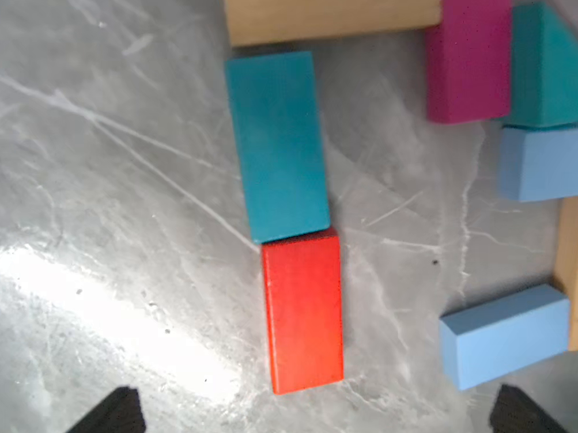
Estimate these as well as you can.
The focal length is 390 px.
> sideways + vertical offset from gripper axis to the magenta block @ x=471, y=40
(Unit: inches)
I'd say 2.1 in to the right and 2.7 in up.
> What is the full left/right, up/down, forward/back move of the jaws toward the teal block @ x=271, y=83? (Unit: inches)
Should be 0.8 in to the left, 2.3 in up and 2.7 in forward.
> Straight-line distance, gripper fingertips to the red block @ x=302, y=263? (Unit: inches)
approx 2.2 in
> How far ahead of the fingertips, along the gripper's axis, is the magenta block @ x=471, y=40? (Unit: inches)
About 3.5 in along the axis.
